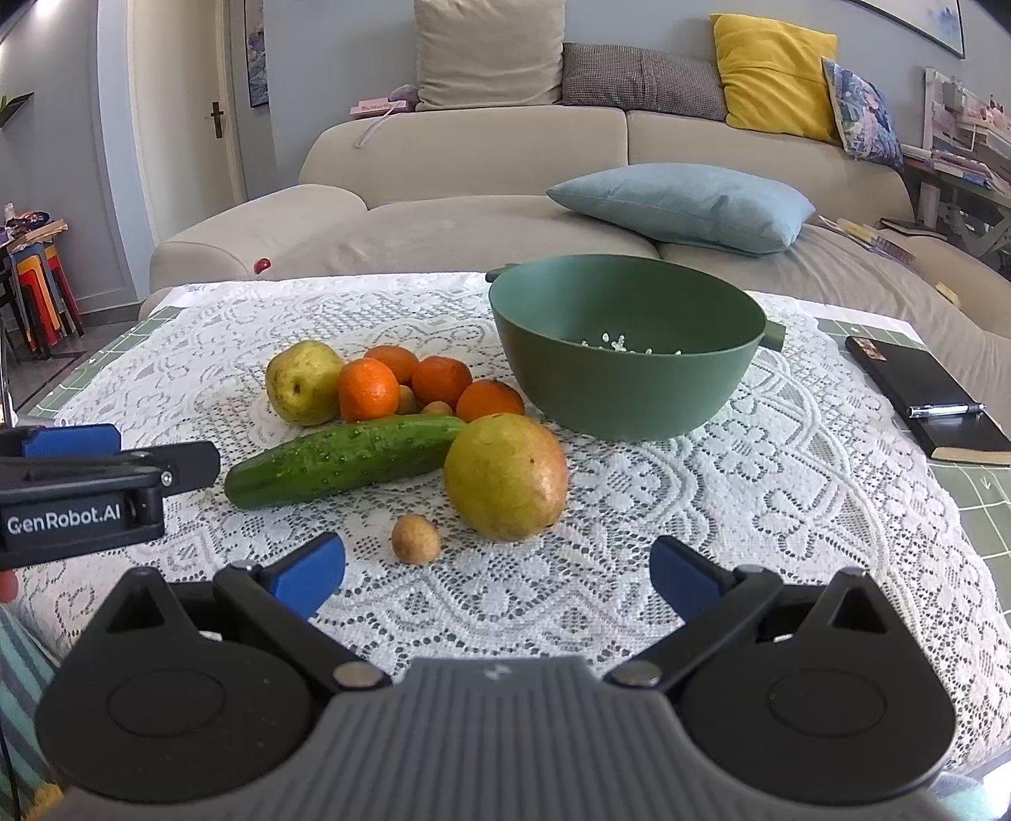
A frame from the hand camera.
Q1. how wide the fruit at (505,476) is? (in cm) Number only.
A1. 6

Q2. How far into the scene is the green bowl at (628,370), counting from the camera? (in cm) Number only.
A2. 25

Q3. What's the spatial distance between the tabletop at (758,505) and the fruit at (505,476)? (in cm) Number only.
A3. 16

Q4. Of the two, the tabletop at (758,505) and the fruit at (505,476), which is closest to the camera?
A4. fruit

